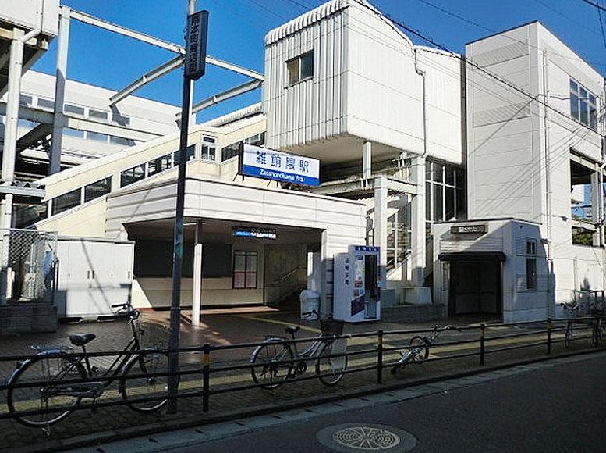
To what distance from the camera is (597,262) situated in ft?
90.7

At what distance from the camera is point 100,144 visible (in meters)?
31.5

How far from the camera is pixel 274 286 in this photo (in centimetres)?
2419

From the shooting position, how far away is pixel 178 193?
22.0 feet

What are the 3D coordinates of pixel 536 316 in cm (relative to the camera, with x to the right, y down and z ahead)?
(960, 371, 2117)

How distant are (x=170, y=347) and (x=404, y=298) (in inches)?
644

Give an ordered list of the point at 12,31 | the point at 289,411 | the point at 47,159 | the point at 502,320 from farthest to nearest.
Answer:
the point at 47,159
the point at 502,320
the point at 12,31
the point at 289,411

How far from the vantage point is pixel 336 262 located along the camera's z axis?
17375 millimetres

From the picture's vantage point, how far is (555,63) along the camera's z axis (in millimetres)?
24469

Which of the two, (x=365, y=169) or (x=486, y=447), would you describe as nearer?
(x=486, y=447)

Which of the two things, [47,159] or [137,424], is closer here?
[137,424]

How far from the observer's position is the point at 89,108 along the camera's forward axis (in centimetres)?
3606

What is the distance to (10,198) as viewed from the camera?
1512 centimetres

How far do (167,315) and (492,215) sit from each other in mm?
15612

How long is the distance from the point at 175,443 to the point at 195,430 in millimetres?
445

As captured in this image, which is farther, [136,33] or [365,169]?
[136,33]

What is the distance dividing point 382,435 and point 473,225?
1626 cm

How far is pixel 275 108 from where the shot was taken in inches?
949

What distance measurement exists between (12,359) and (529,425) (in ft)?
19.1

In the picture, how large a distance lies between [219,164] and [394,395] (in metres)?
16.7

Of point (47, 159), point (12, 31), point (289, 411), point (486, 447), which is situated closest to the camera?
point (486, 447)

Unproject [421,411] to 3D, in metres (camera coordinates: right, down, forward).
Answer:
(1.58, 2.46, 6.84)

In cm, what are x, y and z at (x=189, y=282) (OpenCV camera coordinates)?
(-472, 231, 2134)
